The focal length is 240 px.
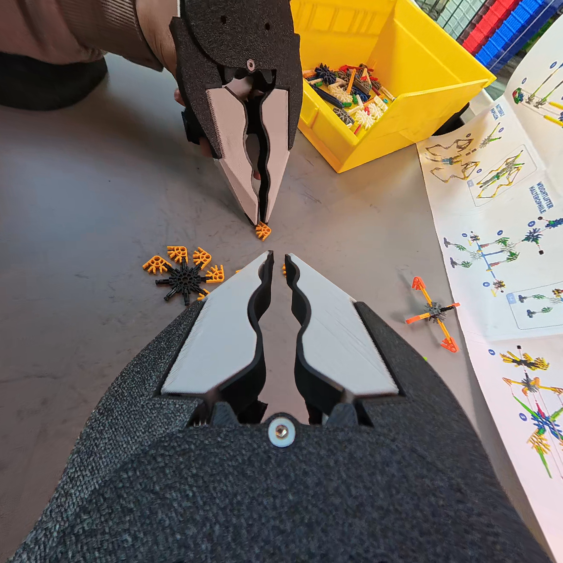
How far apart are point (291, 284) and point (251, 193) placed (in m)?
0.11

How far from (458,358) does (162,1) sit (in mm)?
386

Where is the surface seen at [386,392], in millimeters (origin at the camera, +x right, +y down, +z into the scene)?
(29, 30, 64)

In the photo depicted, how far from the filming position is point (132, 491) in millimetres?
43

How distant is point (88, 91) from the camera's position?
8.87 inches

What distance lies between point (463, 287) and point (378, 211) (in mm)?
138

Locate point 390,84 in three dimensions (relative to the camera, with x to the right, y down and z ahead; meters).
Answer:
(0.198, -0.360, 0.431)

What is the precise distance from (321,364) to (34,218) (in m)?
0.22

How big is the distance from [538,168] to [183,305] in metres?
0.42

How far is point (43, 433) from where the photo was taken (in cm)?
12.7

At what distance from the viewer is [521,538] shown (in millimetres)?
42

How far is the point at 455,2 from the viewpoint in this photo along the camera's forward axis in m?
3.60

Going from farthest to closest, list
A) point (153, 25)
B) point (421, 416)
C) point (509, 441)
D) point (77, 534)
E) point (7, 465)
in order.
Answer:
1. point (509, 441)
2. point (153, 25)
3. point (7, 465)
4. point (421, 416)
5. point (77, 534)

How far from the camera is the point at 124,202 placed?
0.20 metres

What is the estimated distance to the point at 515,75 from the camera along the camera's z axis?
0.34 m

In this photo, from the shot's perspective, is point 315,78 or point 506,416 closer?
point 506,416

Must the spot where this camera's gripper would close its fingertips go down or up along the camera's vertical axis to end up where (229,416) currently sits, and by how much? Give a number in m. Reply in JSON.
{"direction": "down", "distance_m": 0.047}

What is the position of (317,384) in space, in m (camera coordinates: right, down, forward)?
(0.010, 0.030, 0.069)

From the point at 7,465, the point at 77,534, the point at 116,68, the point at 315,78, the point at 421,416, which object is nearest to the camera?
the point at 77,534

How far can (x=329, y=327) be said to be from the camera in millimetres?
85

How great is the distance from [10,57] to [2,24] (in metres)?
0.03

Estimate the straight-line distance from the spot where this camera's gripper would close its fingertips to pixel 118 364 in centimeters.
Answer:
12.4

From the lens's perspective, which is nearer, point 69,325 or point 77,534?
point 77,534

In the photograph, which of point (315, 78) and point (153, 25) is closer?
point (153, 25)

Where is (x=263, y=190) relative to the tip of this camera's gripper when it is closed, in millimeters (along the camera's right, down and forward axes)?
(-16, -66, 57)

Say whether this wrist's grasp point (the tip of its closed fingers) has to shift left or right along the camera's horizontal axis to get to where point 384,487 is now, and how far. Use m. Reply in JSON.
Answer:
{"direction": "right", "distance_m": 0.019}

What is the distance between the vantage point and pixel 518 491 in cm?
20.2
